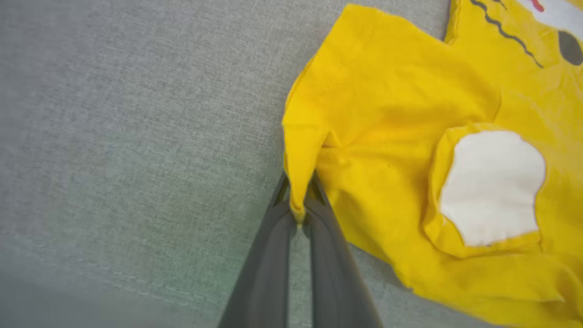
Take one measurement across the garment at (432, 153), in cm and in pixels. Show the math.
Physical size ≈ 13.6 cm
Edges: (432, 38), (432, 299)
Size in the image = 299 - 38 = 261 px
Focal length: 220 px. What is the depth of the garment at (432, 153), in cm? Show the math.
Distance from the camera = focal length × physical size / size in the image = 220 × 13.6 / 261 = 11.5 cm
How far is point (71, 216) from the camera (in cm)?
9.5
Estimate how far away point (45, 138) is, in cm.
9.8
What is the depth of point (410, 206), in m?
0.11
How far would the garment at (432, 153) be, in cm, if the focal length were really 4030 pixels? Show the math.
Distance from the camera = focal length × physical size / size in the image = 4030 × 13.6 / 261 = 210.0 cm
